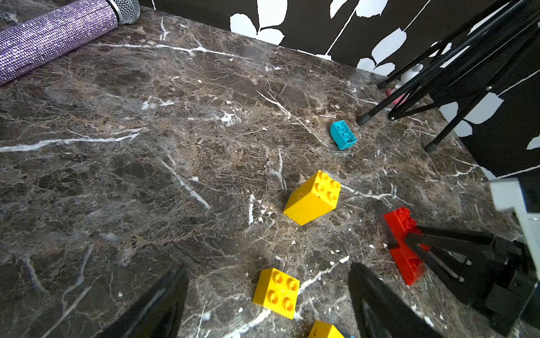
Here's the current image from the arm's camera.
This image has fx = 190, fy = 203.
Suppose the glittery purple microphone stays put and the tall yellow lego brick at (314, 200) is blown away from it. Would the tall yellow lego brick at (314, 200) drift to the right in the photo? yes
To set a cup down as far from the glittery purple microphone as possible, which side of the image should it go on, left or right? right
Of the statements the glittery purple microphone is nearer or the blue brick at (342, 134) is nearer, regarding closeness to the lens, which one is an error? the blue brick is nearer
